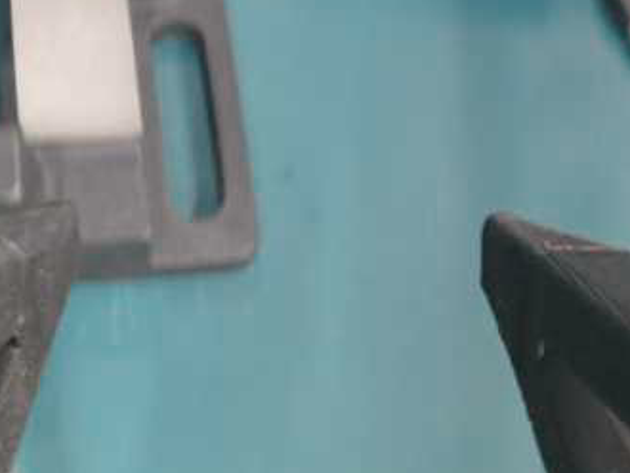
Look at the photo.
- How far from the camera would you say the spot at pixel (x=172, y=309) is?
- 34 cm
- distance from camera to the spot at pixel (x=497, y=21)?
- 41 cm
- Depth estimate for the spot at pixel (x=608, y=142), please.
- 40 cm
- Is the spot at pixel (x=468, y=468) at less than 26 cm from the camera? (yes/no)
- no
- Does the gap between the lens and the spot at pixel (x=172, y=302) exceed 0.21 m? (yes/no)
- yes
